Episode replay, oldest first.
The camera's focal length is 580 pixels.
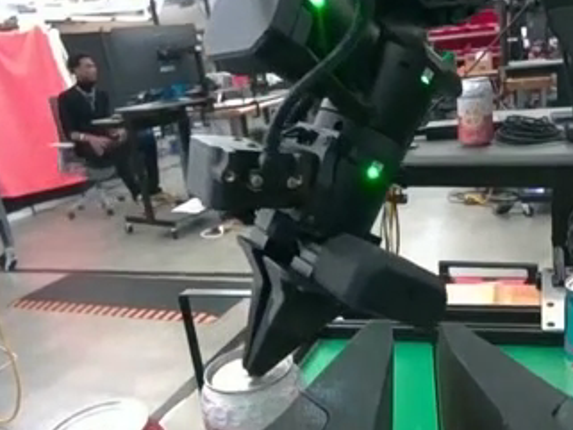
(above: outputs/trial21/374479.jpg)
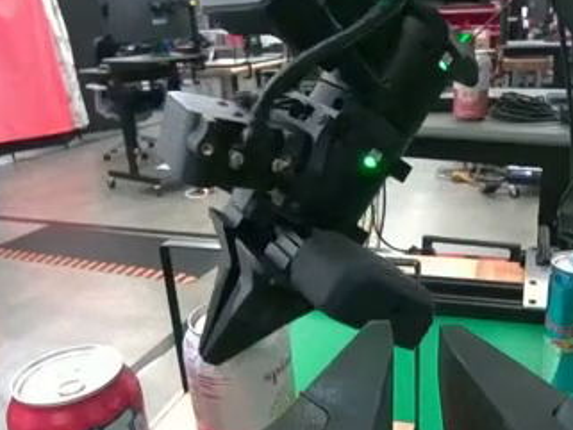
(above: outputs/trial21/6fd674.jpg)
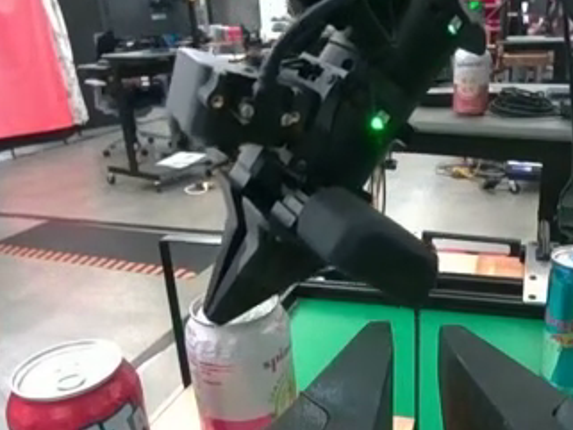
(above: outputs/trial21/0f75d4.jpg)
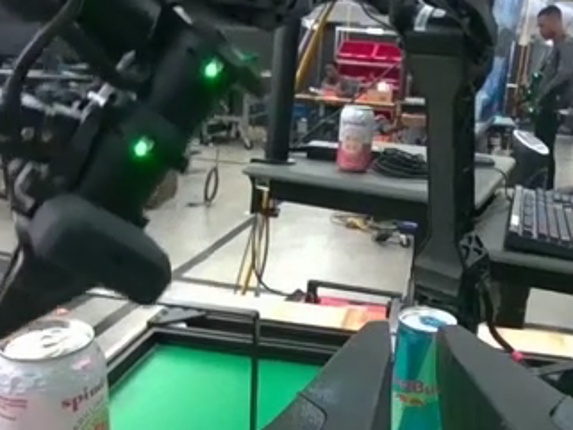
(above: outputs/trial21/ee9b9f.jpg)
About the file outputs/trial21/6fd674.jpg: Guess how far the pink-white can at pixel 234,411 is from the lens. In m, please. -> 0.37 meters
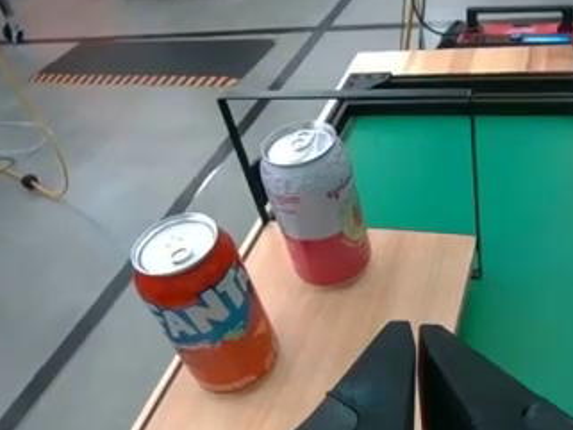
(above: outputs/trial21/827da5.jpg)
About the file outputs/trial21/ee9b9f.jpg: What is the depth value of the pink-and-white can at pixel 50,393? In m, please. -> 0.36 meters
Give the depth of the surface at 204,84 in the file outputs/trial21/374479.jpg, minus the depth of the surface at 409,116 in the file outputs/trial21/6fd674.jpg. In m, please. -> 3.97 meters
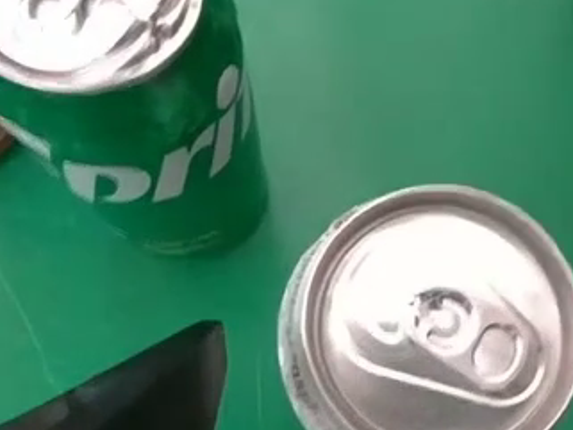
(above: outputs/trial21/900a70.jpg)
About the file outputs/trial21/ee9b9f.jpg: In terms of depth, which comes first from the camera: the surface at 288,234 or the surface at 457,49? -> the surface at 457,49
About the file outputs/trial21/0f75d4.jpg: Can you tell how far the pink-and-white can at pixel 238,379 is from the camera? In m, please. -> 0.37 meters
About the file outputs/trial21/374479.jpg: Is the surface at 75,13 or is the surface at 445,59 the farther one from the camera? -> the surface at 75,13
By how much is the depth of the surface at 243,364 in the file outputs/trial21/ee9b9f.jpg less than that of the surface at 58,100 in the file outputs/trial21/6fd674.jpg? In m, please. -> 4.94 meters
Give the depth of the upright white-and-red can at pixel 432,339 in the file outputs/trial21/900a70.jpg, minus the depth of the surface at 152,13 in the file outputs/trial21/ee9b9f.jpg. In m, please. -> -0.21 meters
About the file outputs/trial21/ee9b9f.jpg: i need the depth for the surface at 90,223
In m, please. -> 0.27 meters
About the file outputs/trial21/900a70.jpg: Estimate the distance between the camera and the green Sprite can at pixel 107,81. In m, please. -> 0.12 meters
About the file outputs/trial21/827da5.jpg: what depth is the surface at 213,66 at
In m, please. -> 3.06 meters
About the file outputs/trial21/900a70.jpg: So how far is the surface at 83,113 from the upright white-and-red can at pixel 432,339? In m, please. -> 0.09 meters
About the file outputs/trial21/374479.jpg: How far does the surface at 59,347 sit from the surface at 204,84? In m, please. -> 2.14 meters
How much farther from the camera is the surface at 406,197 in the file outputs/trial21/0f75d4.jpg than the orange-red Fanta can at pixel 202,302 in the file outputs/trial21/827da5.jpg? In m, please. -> 3.20 meters
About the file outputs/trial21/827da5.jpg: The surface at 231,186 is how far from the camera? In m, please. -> 2.21 meters
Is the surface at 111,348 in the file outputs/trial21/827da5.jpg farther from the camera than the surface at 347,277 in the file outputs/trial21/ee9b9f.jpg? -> no
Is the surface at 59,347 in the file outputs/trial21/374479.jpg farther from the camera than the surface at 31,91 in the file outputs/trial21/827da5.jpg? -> no
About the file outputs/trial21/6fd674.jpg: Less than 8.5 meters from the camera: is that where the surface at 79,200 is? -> yes
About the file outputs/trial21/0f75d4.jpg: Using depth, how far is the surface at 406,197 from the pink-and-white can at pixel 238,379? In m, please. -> 3.28 meters
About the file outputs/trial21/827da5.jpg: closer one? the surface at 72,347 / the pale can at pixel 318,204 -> the pale can at pixel 318,204
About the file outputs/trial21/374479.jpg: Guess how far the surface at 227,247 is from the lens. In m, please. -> 3.90 meters
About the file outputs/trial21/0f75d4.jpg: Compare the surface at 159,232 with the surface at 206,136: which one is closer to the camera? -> the surface at 206,136
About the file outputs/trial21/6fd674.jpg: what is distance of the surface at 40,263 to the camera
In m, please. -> 3.23 meters
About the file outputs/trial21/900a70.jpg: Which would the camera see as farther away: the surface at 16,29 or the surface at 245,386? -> the surface at 245,386
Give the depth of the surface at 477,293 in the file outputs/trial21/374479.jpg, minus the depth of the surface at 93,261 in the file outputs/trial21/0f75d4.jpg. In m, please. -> -2.38 meters
